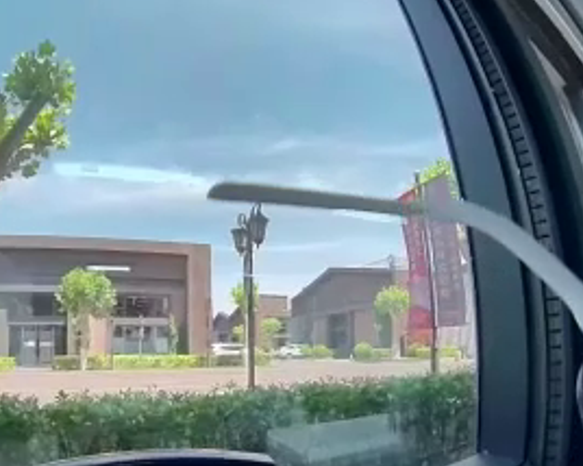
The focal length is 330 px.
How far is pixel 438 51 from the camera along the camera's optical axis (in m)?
0.436

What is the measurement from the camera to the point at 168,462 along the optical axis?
12.1 centimetres

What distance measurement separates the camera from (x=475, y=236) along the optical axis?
364 millimetres

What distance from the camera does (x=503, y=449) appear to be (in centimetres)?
27.0

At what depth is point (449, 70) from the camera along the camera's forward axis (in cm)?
41.9

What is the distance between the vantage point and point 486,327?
329 mm

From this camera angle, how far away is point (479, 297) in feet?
1.129

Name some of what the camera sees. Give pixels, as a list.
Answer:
- squeegee (401, 203)

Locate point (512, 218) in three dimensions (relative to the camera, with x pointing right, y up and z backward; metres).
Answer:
(0.229, 0.025, -0.333)

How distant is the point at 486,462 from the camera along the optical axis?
0.255 m
